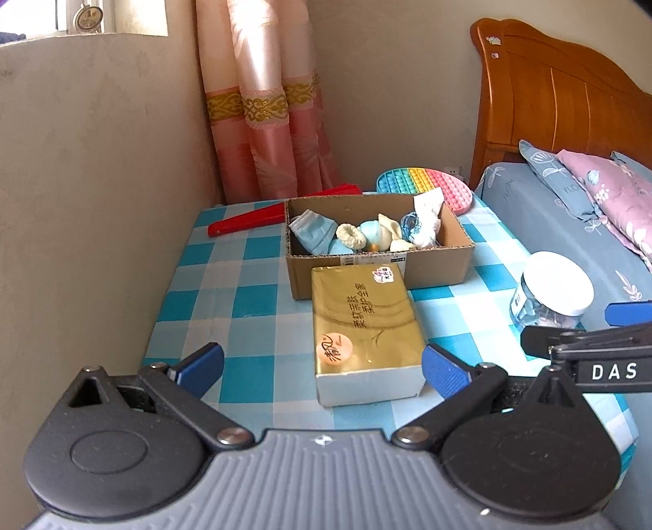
Prompt: Are the camera and the spot at (x=452, y=417) more than 200 millimeters apart?
Response: No.

Prompt: How far does the spot at (x=160, y=464) lie from the point of view of this shot in mm? No need to be exact.
Response: 44 millimeters.

Prompt: what depth is the spot at (x=536, y=132) at
(in mm) No need to be exact.
Response: 952 millimeters.

Prompt: How much distance separates the camera from the spot at (x=173, y=79) in mm? No need to be exact.
Response: 409 millimeters.

Prompt: Range to the spot at (x=272, y=125) in mm? No need to be exact.
Response: 540 millimeters.

Prompt: What is the true 3D distance from the spot at (x=452, y=417) to the spot at (x=173, y=79) in mm? No need to be exact.
Response: 579 millimeters.

Prompt: For this image, determine the depth of the spot at (x=125, y=329). (in mm) No need to be exact.
Response: 284 millimeters.

